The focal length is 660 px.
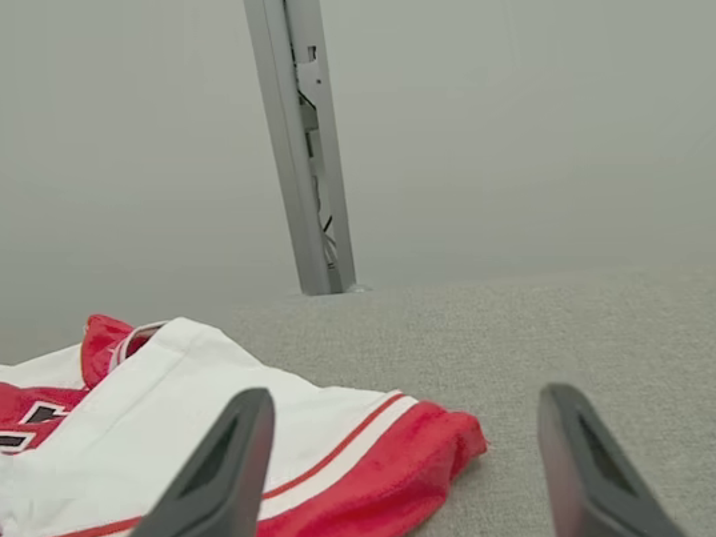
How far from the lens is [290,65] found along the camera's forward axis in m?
0.648

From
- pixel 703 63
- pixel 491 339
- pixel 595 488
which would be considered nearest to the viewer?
pixel 595 488

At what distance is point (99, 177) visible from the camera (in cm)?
69.3

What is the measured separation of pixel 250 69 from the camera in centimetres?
65.2

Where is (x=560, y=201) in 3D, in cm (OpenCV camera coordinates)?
(21.5, -7.1, 69.2)

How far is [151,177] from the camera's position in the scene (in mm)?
694

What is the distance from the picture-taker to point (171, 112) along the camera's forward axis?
26.27 inches

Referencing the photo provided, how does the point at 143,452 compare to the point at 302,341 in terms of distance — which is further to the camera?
the point at 302,341

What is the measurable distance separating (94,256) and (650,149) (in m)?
0.596

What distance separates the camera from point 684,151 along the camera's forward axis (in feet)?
2.161

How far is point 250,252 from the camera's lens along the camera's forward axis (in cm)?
72.8

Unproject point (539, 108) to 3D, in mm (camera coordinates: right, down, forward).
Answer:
(181, -160, 655)

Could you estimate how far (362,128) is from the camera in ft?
2.231

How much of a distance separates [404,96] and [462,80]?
59mm

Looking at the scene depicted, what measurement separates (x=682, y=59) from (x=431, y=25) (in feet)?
0.803

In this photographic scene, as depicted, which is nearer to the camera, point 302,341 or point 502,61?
point 302,341

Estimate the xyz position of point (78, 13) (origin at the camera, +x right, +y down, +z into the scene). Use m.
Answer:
(-0.260, -0.237, 0.631)

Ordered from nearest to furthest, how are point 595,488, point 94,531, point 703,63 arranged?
point 595,488 < point 94,531 < point 703,63

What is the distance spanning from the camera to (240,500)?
8.5cm

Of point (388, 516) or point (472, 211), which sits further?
point (472, 211)

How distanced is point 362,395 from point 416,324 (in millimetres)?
123

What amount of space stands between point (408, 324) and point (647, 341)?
0.138 meters

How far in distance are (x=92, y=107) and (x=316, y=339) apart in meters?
0.409
